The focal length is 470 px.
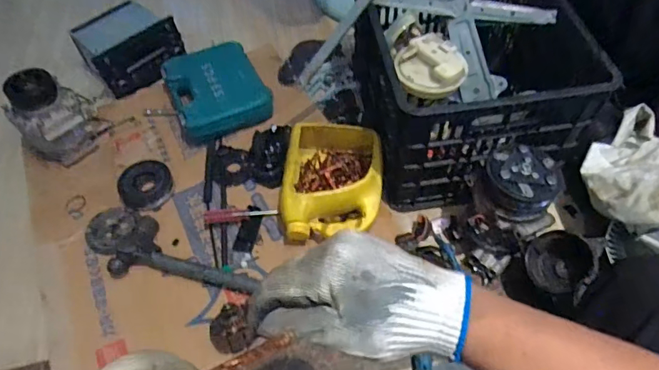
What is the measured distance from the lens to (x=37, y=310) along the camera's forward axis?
0.829 meters

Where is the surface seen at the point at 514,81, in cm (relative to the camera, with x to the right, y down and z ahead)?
(40.7, -22.8, 103.2)

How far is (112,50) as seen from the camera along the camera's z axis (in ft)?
3.618

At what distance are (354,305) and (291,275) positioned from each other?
0.142 ft

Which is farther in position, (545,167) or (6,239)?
(6,239)

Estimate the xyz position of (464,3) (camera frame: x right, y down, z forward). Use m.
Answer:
(0.237, -0.318, 0.820)

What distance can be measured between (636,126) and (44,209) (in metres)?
1.148

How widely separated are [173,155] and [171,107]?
0.495ft

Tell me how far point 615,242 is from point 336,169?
50.1cm

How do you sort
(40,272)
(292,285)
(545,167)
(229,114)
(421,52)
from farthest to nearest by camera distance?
(229,114), (40,272), (421,52), (545,167), (292,285)

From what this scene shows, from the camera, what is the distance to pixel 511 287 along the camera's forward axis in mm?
818

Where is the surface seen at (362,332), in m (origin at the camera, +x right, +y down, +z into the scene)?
(0.020, 0.090, 0.286)

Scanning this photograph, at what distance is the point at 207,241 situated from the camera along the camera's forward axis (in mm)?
888

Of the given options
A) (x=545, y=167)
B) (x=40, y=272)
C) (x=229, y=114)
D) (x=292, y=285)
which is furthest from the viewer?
(x=229, y=114)

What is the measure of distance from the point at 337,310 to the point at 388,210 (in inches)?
24.34

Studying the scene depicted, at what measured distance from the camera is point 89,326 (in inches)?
31.30

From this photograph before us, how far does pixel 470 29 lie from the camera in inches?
32.73

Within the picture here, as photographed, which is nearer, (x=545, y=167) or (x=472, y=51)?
(x=545, y=167)

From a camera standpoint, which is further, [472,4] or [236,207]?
[236,207]

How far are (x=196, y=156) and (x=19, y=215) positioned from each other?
1.224 feet

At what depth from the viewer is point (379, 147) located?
88.1 centimetres

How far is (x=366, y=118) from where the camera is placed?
3.422ft

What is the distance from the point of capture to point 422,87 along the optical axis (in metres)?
0.769
